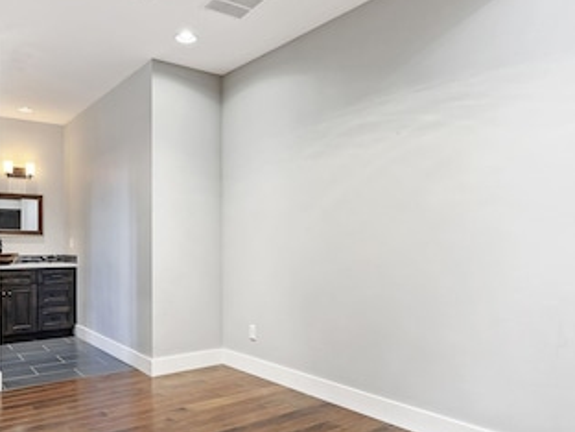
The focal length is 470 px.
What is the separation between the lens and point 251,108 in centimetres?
434

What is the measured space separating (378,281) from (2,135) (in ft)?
16.9

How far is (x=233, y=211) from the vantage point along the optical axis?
447 cm

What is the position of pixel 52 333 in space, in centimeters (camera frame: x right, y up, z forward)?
(-293, -145, 540)

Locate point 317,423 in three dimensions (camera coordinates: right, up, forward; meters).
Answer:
(0.18, -1.38, 3.05)

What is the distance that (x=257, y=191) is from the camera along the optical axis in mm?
4235

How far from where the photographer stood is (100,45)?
385 centimetres

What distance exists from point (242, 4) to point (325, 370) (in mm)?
2717

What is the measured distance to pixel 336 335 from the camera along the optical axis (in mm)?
3506

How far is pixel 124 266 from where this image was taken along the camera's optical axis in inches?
179

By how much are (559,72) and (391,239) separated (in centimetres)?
125

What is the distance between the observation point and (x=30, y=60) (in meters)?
4.05

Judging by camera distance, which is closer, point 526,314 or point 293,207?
point 526,314

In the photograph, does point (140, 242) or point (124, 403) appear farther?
point (140, 242)

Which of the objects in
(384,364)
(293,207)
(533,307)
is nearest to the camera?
(533,307)

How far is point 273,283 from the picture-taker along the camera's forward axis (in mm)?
4032

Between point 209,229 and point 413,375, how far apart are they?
91.4 inches

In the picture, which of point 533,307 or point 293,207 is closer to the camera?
point 533,307

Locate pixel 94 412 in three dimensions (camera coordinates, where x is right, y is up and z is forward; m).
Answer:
(-1.37, -1.39, 3.06)

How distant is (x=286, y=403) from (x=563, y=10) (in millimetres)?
2874

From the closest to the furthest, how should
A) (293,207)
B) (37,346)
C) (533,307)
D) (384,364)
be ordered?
1. (533,307)
2. (384,364)
3. (293,207)
4. (37,346)

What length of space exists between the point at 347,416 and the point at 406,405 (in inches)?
16.6

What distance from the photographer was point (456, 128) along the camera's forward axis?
2902 millimetres
